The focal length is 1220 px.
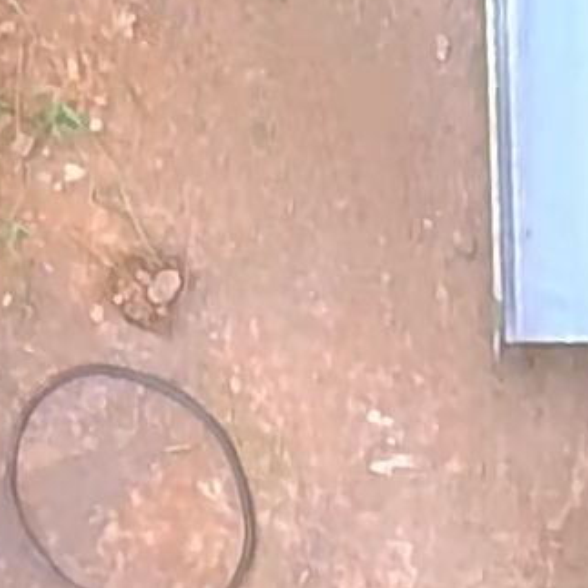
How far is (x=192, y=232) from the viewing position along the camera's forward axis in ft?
3.517

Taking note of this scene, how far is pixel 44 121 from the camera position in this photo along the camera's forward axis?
1086mm

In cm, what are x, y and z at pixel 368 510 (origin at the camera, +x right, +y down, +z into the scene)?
(6.3, 18.3, 104.0)

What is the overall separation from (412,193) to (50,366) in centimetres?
35.2

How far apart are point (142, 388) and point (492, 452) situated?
0.995 ft

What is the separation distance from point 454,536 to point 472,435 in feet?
0.280

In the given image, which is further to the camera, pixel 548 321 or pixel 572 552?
pixel 572 552

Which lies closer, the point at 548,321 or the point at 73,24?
the point at 548,321

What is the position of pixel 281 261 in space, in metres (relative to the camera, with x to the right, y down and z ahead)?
(-0.011, -0.028, 1.054)

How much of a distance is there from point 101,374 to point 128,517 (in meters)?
0.127

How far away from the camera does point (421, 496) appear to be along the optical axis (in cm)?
103.7

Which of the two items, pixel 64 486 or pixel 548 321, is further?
pixel 64 486

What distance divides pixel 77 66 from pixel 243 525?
0.429 m

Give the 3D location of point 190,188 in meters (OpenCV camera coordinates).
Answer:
(-0.091, -0.093, 1.070)

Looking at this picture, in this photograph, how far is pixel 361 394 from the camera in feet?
3.427

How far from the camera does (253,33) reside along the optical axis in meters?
1.064

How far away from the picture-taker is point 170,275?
3.542 ft

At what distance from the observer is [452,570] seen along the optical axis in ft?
3.390

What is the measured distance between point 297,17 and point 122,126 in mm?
181

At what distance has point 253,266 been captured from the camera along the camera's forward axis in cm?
106.0

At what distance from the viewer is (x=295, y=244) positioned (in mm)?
1052
